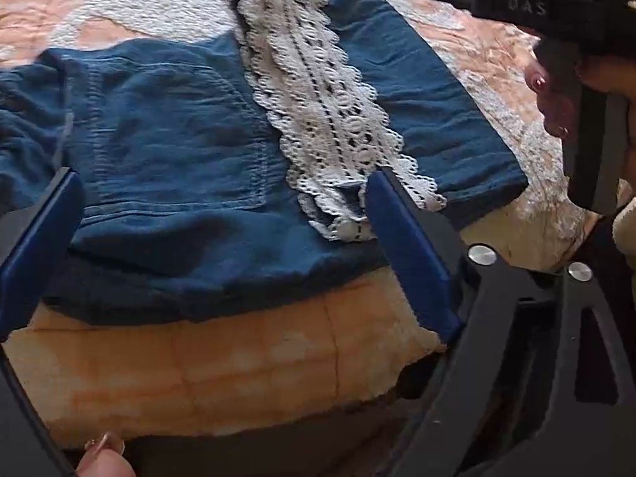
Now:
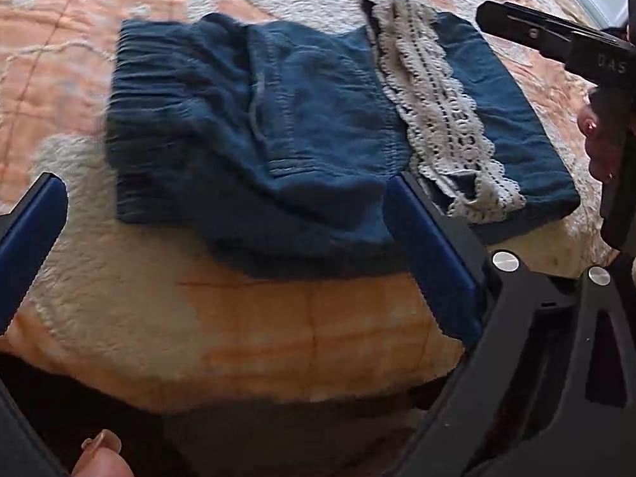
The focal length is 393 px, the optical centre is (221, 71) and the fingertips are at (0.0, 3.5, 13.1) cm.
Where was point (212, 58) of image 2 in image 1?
[27, 103]
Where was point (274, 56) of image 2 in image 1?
[96, 88]
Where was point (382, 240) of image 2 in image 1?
[222, 284]
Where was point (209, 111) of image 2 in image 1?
[9, 164]
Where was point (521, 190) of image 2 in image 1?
[438, 188]
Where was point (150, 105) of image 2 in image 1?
out of view
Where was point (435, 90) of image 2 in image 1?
[315, 86]
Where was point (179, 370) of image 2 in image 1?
[54, 413]
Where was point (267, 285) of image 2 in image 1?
[120, 330]
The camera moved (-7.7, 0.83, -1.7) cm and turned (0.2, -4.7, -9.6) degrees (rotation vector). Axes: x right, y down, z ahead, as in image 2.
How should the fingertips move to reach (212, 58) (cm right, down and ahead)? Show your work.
In image 1: (27, 103)
Lens distortion: too large to triangulate
Estimated depth ~ 19.5 cm
Right of the camera = (x - centre x) * depth / focal length = (212 - 221) * 19.5 / 393 = -0.4 cm
Down from the camera = (y - centre y) * depth / focal length = (58 - 71) * 19.5 / 393 = -0.6 cm
From the fingertips = (right, down, depth) - fingertips = (-0.4, -0.6, 19.5) - (0.0, 3.5, 13.1) = (-0.4, -4.1, 6.4) cm
Between the fingers? no
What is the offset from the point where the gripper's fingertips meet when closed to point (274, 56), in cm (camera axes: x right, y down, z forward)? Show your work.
In image 1: (96, 88)
Lens distortion: small
Without the rotation = (96, 88) rotated by (-0.2, 4.7, 9.6) degrees = (129, 71)
Parallax in x = 129 - 274 = -145 px
Pixels from centre = 129 - 221 = -92 px
Depth = (focal length * move right - pixels from centre * move ahead) / parallax = (393 * (-7.7) - (-92) * (-1.7)) / (-145) = (-3026.1 - 156.4) / (-145) = -3182.5 / (-145) = 21.9 cm
Right of the camera = (x - centre x) * depth / focal length = (274 - 221) * 21.9 / 393 = 3.0 cm
Down from the camera = (y - centre y) * depth / focal length = (56 - 71) * 21.9 / 393 = -0.8 cm
From the fingertips = (right, down, depth) - fingertips = (3.0, -0.8, 21.9) - (0.0, 3.5, 13.1) = (3.0, -4.3, 8.8) cm
Between the fingers? no
